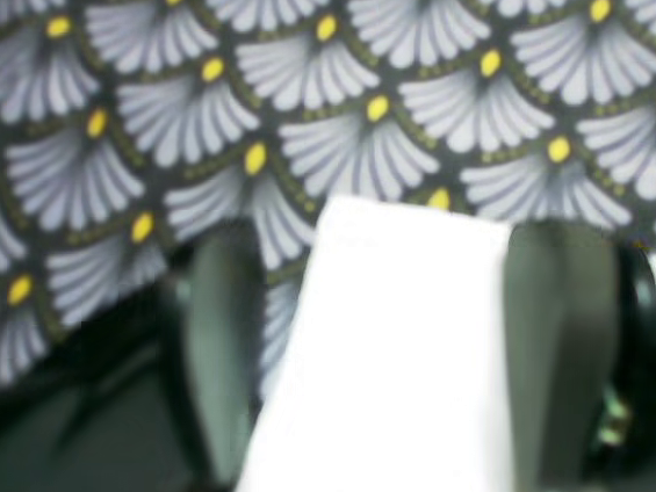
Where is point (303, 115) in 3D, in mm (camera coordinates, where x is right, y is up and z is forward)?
(-5, 28, 142)

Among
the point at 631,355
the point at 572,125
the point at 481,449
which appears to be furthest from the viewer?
the point at 572,125

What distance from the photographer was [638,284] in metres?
0.079

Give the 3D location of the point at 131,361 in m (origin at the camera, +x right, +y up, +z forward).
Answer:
(-0.024, -0.014, 0.079)

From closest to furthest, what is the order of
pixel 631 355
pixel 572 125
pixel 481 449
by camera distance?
pixel 631 355, pixel 481 449, pixel 572 125

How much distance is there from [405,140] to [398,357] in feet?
0.157

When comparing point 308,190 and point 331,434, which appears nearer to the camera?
point 331,434

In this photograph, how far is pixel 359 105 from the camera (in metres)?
0.141

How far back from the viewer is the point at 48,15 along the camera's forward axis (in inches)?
6.52

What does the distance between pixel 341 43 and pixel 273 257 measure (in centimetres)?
5.4

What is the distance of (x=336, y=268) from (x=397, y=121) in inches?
1.44

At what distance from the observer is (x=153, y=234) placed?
0.446 feet

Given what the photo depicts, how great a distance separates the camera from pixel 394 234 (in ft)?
0.413

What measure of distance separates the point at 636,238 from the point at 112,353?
95 millimetres

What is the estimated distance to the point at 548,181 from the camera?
0.413ft

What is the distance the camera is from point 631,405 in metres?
0.077

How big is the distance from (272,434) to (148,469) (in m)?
0.033

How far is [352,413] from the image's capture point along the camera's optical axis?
0.367ft

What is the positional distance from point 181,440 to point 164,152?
0.243ft

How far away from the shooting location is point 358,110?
14.1cm

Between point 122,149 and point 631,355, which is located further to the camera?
point 122,149

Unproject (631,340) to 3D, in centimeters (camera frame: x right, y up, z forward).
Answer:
(3.9, -1.2, 7.6)

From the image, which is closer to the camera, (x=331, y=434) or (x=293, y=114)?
(x=331, y=434)
